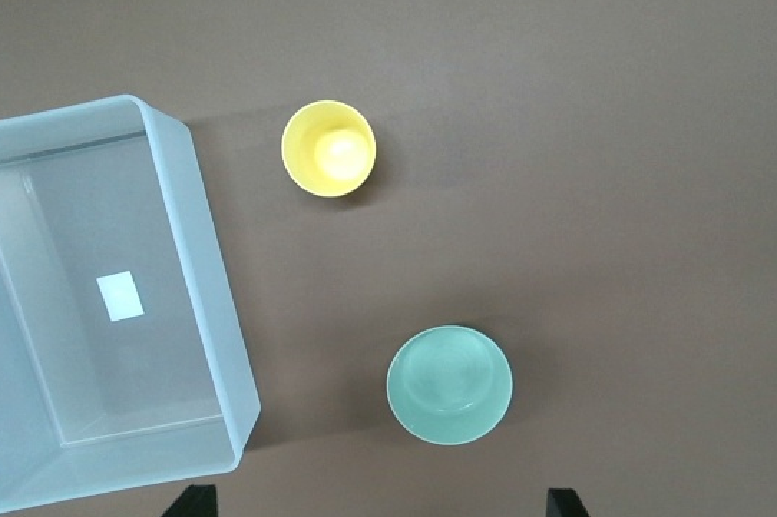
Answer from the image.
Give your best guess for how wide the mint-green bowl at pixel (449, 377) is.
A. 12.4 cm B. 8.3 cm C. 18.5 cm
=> A
